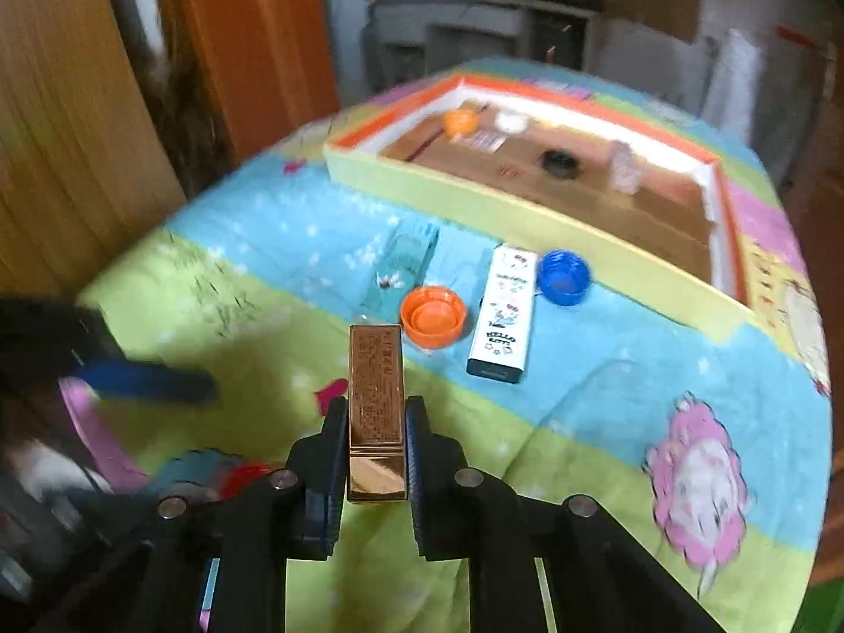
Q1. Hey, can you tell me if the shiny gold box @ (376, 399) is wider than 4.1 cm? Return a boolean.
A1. false

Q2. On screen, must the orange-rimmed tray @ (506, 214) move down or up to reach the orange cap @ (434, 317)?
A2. down

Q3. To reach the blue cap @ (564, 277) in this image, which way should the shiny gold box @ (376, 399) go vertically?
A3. up

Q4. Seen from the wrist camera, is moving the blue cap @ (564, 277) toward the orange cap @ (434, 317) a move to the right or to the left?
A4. left

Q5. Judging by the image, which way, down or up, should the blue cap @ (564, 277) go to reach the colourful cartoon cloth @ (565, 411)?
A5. down

